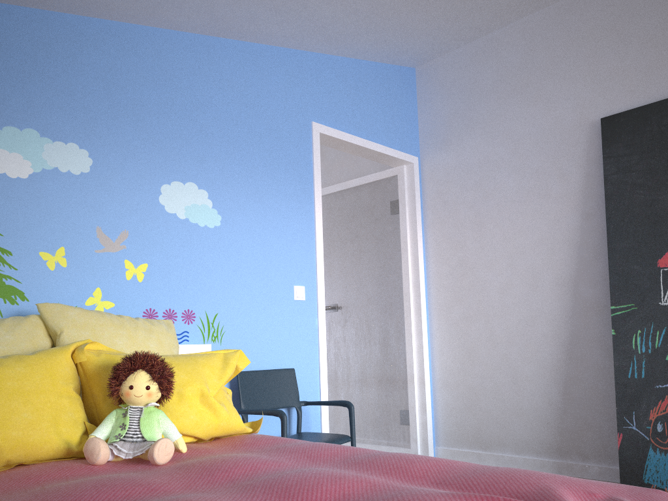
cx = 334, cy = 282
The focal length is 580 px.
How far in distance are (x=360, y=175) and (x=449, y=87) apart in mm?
982

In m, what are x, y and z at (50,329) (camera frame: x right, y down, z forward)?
(-1.03, 0.17, 2.09)

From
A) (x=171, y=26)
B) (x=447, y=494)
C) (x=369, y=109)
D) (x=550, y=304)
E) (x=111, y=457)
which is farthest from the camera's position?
(x=369, y=109)

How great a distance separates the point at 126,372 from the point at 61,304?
605mm

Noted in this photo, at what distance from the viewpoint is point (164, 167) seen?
274 cm

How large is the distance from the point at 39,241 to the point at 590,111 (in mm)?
2977

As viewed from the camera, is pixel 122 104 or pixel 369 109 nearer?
pixel 122 104

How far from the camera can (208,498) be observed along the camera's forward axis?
1.15 m

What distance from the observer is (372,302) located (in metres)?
4.29

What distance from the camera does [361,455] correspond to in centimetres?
162

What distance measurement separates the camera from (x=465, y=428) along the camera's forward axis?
3815 mm

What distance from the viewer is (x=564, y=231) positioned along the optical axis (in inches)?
134

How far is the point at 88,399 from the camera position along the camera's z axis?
1835 mm

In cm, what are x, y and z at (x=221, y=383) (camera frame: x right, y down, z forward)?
(-40, 36, 203)

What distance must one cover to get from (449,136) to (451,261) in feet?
2.89

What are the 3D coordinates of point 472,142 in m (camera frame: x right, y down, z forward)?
(0.94, -0.94, 3.90)

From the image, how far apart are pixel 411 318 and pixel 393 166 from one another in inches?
43.6

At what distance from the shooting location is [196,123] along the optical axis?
290cm

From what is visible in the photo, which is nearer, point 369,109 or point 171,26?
point 171,26

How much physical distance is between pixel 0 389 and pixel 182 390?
20.6 inches

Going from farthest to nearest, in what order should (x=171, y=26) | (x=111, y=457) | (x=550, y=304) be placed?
(x=550, y=304), (x=171, y=26), (x=111, y=457)

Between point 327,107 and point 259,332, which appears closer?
point 259,332

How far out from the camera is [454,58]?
160 inches
